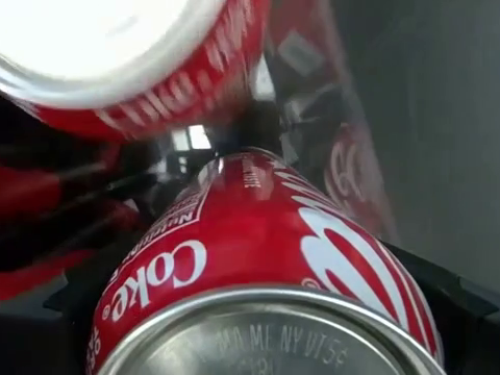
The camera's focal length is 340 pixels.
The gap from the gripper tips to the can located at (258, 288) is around 0.06 m.
